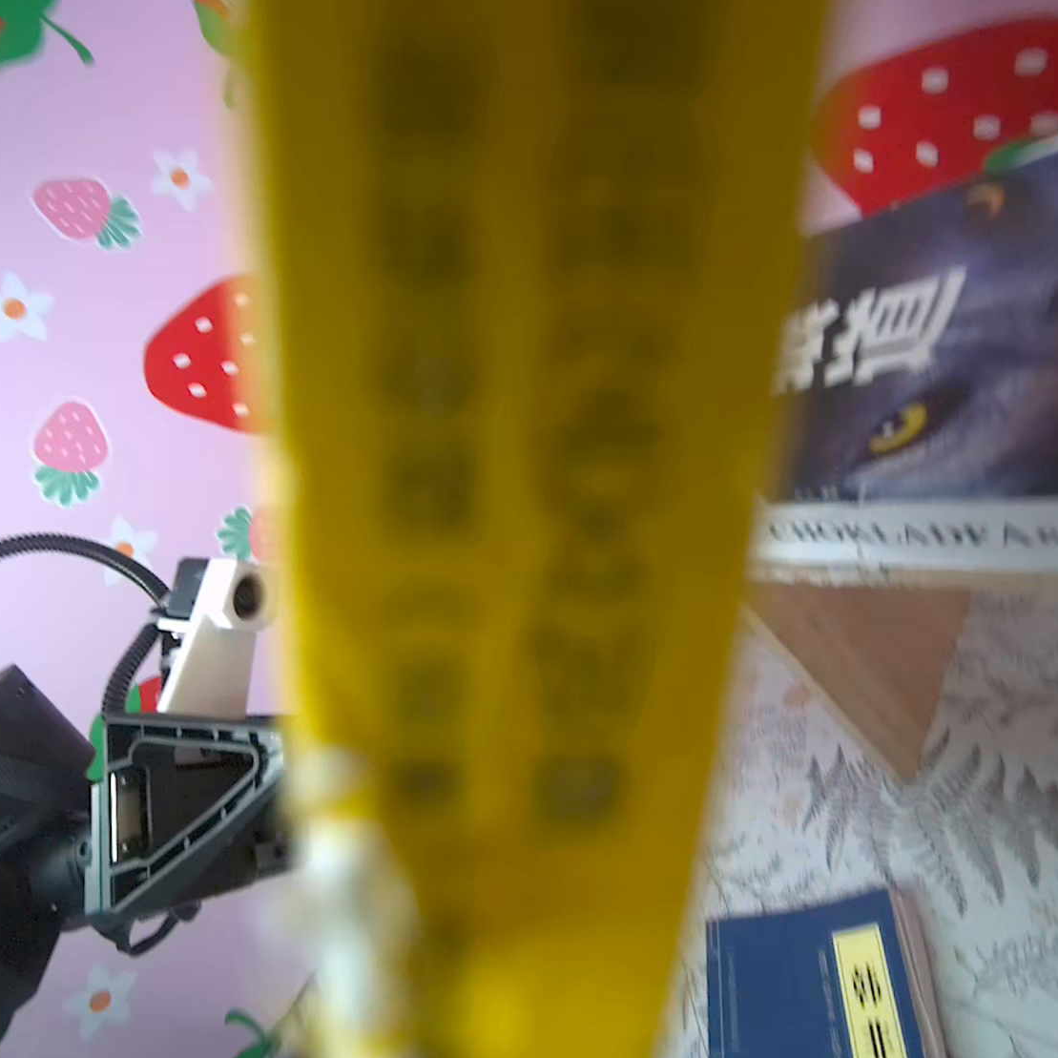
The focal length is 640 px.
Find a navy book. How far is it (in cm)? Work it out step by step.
Position in the image: (820, 977)
Edges: (708, 987), (930, 981)
Size in the image = sqrt((930 - 708)^2 + (987 - 981)^2) = 222 px
Real size: about 12.5 cm
Distance = focal length * real size / size in the image = 640 * 12.5 / 222 = 36.0 cm
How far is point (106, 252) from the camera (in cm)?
66.7
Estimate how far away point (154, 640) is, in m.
0.333
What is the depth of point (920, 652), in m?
0.414
